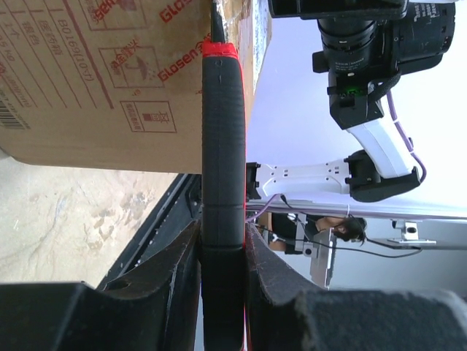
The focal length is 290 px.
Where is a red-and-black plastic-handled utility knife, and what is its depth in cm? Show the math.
Pixel: (224, 124)
Edge pixels: (202, 175), (245, 175)
Span in pixels = 245 - 202 = 43 px
Real span ≈ 1.6 cm
Depth = focal length * real span / span in pixels = 290 * 1.6 / 43 = 10.8 cm
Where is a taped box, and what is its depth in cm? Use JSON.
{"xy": [101, 74], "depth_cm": 15.6}
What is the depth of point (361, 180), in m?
0.553
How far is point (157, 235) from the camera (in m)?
0.490
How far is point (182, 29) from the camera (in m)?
0.132
